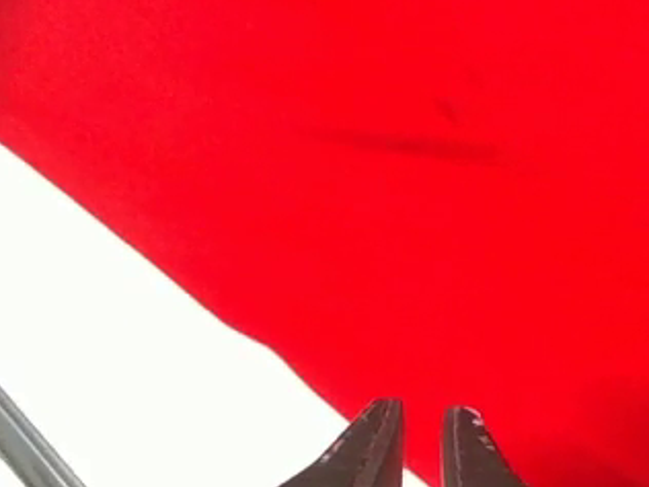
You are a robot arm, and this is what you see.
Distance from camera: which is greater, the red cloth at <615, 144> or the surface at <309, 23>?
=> the surface at <309, 23>
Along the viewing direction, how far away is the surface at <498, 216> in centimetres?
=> approximately 23.1 centimeters
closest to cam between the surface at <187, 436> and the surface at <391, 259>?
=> the surface at <391, 259>
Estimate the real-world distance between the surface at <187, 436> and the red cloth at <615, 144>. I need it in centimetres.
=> approximately 20.8 centimeters
